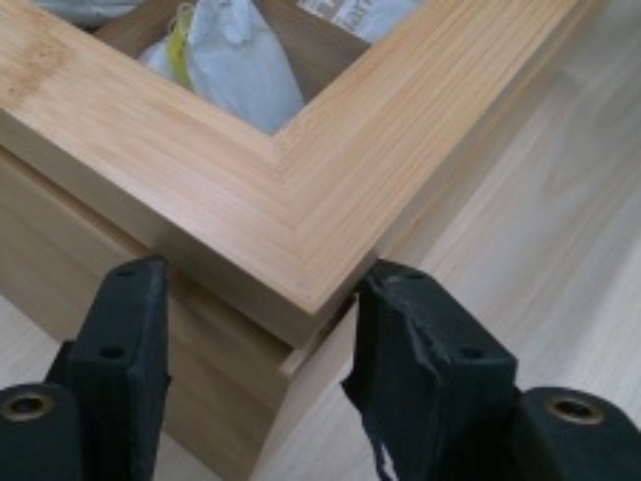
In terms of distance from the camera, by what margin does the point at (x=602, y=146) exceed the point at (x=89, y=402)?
19.6 cm
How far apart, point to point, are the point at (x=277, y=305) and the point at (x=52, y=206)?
5.3 cm
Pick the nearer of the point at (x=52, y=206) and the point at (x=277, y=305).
the point at (x=277, y=305)
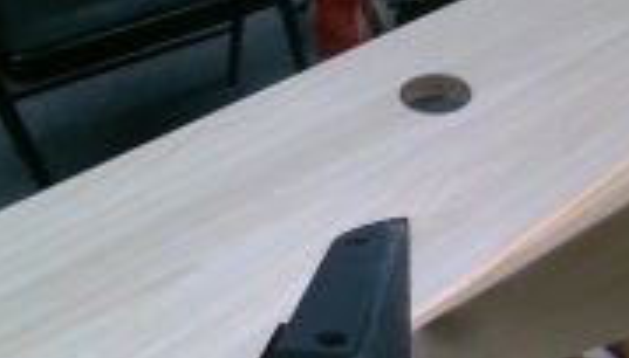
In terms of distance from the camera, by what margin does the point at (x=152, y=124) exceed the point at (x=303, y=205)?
117.0 cm
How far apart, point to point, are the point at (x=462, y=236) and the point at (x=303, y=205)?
9.4 cm
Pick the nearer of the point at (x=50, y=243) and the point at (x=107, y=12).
the point at (x=50, y=243)
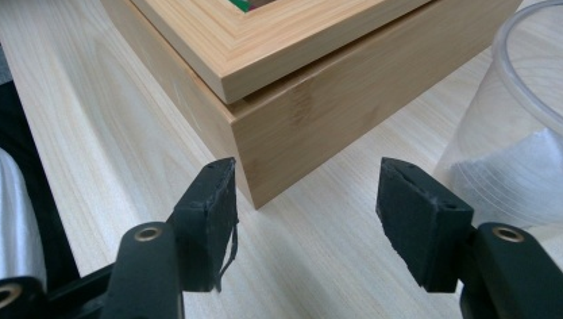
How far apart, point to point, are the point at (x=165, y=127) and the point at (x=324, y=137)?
10.9 cm
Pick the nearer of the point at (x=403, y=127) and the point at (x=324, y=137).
the point at (x=324, y=137)
